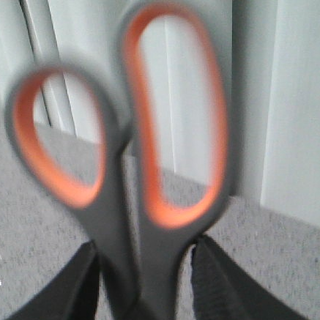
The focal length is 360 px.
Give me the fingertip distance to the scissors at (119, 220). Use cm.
2.1 cm.

